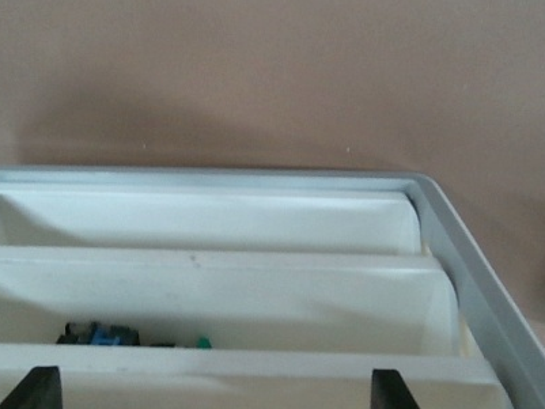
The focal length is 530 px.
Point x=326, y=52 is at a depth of 293 mm.
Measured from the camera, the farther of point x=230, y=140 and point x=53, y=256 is point x=230, y=140.
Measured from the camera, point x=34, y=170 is 316 mm away.
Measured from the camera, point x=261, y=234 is 323 mm away.
